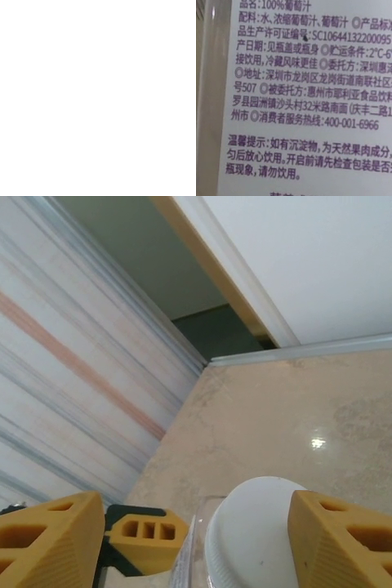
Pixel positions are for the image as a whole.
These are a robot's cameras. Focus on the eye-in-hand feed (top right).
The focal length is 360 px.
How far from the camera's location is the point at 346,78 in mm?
70

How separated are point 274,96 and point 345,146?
1.7 centimetres

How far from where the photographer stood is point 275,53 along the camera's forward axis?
0.073 meters

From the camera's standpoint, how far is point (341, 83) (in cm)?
7.1

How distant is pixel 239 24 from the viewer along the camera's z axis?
0.075 m

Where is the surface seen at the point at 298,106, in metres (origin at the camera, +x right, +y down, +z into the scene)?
(0.001, 0.002, 0.072)

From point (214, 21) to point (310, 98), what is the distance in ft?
0.083

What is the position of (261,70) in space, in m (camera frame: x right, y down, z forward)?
(-0.006, -0.006, 0.074)

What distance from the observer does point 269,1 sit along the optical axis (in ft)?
0.242

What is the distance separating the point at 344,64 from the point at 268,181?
0.089ft

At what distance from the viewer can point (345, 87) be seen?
0.070m

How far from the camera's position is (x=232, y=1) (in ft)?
0.247

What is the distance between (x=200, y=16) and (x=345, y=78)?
0.887ft

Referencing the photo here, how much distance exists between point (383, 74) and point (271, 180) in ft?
0.098

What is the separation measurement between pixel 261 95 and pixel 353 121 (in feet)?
0.062

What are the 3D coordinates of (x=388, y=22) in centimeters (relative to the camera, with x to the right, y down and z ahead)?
(1.8, -1.5, 6.9)

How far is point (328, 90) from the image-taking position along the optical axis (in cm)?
7.1

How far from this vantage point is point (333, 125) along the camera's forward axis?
0.230 ft
